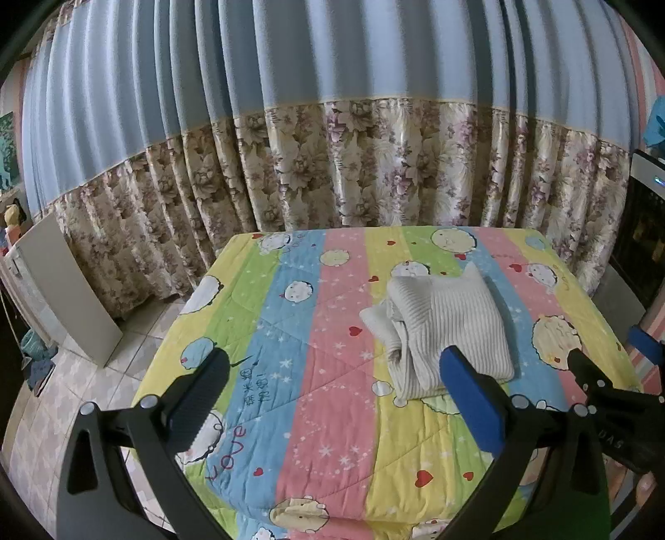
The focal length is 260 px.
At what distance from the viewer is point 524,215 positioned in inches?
31.62

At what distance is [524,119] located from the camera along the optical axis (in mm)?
570

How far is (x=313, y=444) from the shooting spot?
0.285m

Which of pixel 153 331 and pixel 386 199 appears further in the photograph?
pixel 153 331

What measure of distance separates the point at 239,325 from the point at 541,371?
0.582 m

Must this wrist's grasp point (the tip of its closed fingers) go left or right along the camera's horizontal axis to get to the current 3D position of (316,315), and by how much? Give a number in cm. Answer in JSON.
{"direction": "left", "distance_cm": 3.1}

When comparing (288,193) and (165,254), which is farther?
(165,254)

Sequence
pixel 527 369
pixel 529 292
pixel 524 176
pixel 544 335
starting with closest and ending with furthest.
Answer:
pixel 527 369 → pixel 544 335 → pixel 529 292 → pixel 524 176

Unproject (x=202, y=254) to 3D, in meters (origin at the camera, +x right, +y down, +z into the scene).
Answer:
(-0.592, -0.084, 1.056)

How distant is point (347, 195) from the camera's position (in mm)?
903

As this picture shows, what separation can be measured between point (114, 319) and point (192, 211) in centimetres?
117.2

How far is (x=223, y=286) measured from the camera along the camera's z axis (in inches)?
23.43

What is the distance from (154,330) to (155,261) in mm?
419

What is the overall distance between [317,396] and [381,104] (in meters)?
0.855

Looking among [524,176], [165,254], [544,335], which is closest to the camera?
[544,335]

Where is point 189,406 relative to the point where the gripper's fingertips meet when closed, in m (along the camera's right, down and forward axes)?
(-0.050, 0.012, -0.060)

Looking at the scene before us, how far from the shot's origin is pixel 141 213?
40.35 inches

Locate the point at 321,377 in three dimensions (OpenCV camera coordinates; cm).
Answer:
(-1.8, 16.5, 37.9)

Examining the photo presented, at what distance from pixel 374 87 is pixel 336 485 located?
3.299 ft

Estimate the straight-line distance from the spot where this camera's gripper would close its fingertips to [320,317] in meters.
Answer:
0.362

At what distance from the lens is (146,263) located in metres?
1.253

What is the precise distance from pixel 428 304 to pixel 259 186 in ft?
2.605

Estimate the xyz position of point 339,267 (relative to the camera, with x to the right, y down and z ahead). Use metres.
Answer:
(0.016, -0.013, 0.615)

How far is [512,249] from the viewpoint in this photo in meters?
0.604

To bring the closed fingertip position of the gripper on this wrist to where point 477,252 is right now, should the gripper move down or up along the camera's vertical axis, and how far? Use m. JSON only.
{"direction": "up", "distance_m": 0.089}

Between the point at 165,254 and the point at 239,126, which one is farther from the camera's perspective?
the point at 165,254

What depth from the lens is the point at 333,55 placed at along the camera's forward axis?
1.966 feet
